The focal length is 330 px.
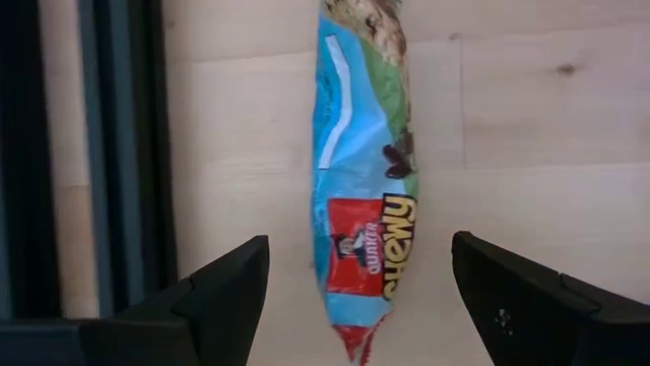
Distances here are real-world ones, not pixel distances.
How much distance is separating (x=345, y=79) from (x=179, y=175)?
3.16 inches

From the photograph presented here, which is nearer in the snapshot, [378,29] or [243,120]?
[378,29]

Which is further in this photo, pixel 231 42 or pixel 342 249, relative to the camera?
pixel 231 42

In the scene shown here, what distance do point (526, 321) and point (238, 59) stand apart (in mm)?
125

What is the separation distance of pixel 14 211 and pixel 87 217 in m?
0.02

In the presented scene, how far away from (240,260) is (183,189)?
0.06 m

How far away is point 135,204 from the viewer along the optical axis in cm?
12.2

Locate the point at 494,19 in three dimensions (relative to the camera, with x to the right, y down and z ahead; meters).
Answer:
(0.059, -0.059, 0.115)

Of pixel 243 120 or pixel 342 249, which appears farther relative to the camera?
pixel 243 120

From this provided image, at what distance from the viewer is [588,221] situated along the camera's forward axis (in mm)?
114

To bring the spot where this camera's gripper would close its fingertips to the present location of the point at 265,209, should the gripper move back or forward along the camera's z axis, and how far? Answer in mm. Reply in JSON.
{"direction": "forward", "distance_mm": 20}

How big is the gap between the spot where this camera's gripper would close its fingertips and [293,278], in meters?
0.04

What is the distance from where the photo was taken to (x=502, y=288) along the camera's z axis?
80mm

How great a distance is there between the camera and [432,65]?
11.8 centimetres

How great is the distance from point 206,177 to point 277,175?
30 mm

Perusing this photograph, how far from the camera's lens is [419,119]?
0.12m

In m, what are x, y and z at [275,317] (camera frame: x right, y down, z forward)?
(-0.021, 0.052, 0.131)

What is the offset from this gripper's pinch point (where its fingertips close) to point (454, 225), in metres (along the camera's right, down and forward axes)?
(0.036, -0.005, 0.011)

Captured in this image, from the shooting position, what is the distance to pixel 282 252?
129mm

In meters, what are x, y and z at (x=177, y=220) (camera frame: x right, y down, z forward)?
(-0.062, 0.014, 0.135)

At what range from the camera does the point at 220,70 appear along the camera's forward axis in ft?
0.42

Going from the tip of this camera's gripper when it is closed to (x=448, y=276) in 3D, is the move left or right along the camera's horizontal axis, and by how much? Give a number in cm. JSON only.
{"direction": "right", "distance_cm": 3.4}

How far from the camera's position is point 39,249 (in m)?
0.13

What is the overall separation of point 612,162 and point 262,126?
12.5 centimetres

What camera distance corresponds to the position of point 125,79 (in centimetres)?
12.0
